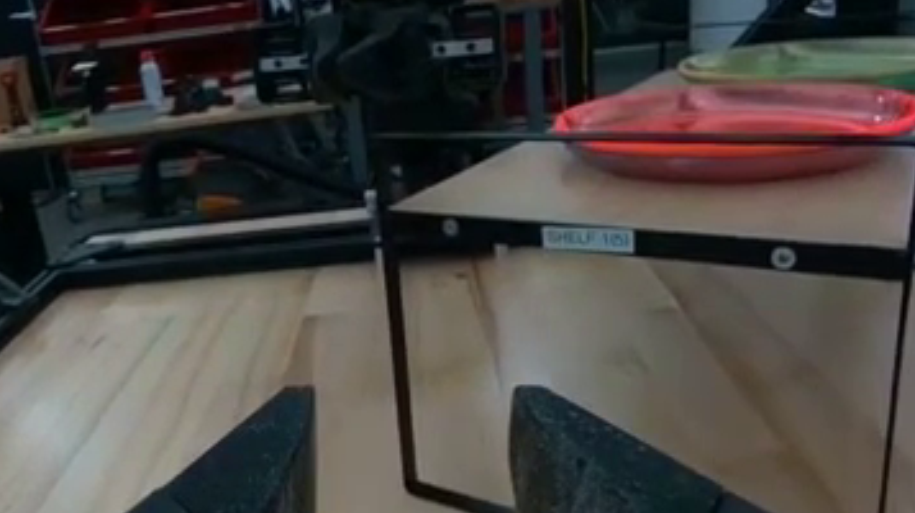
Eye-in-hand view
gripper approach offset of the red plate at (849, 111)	11.4 inches
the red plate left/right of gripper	Right
